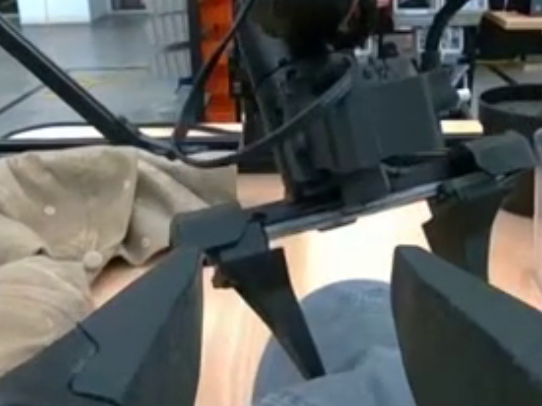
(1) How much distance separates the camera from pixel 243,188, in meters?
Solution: around 0.659 m
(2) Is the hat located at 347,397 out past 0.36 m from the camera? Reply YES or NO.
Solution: NO
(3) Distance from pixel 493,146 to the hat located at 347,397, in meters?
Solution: around 0.143 m
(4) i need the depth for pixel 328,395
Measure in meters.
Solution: around 0.263 m
